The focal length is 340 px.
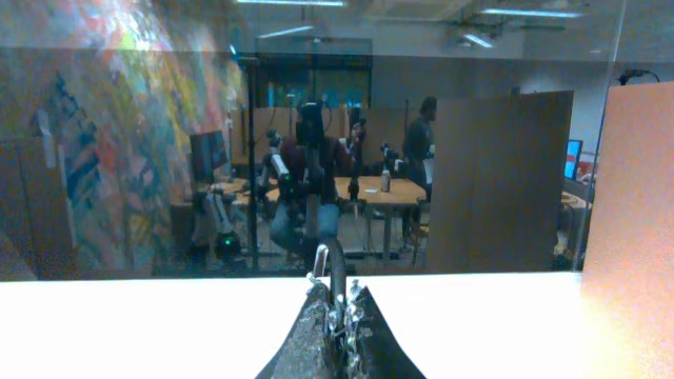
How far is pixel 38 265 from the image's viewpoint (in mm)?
736

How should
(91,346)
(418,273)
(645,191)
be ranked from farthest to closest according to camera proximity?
1. (418,273)
2. (91,346)
3. (645,191)

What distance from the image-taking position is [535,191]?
756mm

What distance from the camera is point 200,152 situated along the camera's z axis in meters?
0.728

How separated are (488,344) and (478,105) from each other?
1.597 ft

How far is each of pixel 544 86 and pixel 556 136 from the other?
0.109 metres

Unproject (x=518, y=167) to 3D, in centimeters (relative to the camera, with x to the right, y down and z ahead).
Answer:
(40.6, -4.4, 74.7)

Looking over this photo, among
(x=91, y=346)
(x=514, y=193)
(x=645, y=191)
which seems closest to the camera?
(x=645, y=191)

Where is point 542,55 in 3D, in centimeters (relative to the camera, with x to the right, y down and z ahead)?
(43.0, -27.3, 69.7)

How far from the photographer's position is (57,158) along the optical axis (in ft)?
2.297

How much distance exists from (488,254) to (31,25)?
1063mm

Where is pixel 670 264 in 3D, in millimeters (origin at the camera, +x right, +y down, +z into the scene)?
(517, 118, 521)

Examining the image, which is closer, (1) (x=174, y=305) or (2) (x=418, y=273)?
(1) (x=174, y=305)

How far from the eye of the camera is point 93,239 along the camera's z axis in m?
0.748

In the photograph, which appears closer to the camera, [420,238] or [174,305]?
[174,305]

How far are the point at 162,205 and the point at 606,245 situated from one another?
0.891 metres

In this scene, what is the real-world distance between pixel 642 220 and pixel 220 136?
30.90 inches

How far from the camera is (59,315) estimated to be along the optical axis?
0.640m

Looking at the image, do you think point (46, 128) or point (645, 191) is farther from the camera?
point (46, 128)

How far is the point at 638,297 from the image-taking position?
0.573 m

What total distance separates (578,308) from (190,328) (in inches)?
31.08

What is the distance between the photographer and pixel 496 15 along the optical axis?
2.255ft

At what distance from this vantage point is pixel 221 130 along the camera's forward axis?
721 millimetres
